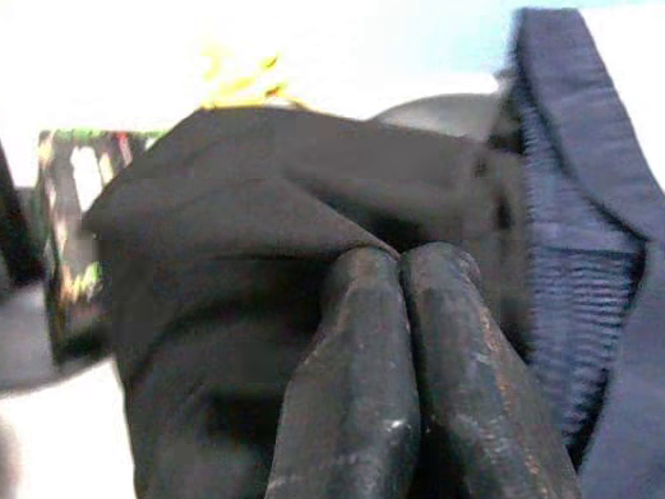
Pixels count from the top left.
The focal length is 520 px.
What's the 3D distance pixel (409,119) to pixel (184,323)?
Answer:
About 5.9 in.
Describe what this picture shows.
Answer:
A dark two-fingered gripper is at a piece of black fabric, with a navy blue fabric item to the right and a blurry bright background.
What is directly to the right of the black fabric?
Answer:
A navy blue fabric item
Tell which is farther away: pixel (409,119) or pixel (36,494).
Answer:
Pixel (36,494).
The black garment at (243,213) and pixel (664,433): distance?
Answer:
About 4.7 in.
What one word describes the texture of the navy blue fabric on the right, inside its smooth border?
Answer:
Ribbed
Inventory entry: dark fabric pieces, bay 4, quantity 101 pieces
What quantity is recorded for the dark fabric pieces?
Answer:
The recorded quantity is 101 pieces.
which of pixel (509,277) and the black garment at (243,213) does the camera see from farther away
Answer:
Pixel (509,277).
